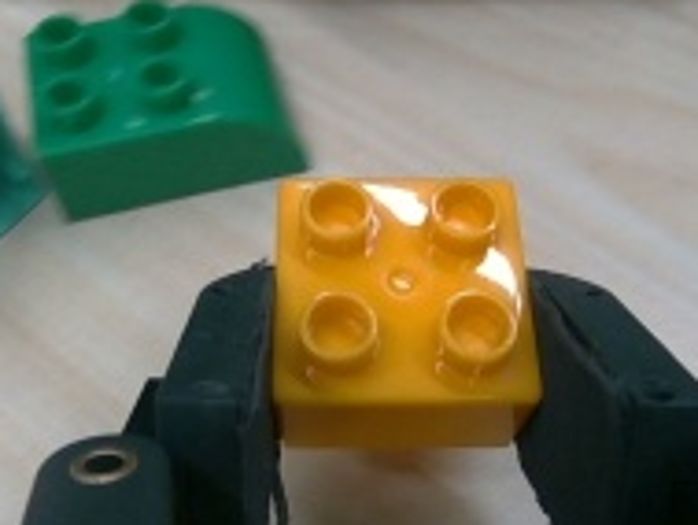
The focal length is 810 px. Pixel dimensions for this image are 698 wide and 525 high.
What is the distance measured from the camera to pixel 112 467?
6.7 centimetres

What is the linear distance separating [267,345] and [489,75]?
0.11m

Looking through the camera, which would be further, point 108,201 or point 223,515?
point 108,201

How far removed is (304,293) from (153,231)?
6.8 centimetres

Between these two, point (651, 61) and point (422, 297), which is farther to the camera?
point (651, 61)

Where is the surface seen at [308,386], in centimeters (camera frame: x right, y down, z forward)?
(-0.4, 1.3, 8.4)

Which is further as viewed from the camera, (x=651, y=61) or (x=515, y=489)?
(x=651, y=61)

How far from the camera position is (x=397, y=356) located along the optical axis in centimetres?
8.6

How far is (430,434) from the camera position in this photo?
0.09 m

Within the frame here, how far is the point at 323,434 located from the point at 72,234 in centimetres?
8.2

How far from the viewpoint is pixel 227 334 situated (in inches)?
3.16

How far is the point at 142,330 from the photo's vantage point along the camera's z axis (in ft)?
0.45

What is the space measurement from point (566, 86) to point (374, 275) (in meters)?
0.10

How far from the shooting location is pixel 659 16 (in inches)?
7.27

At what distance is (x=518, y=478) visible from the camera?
12.4cm

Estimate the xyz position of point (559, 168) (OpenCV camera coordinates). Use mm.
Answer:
(41, -18, 159)

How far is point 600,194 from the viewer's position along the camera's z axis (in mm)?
155
